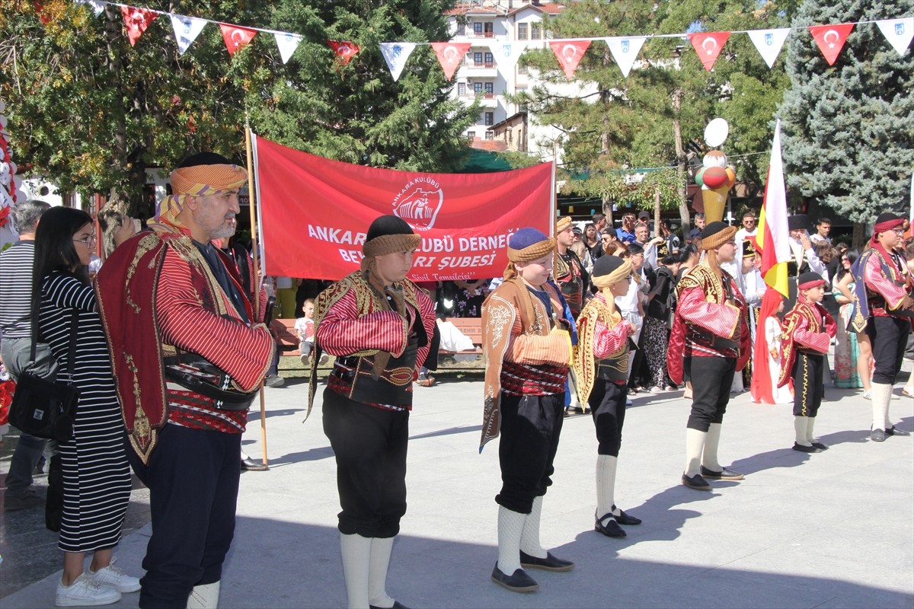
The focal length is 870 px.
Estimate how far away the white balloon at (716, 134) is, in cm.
891.4
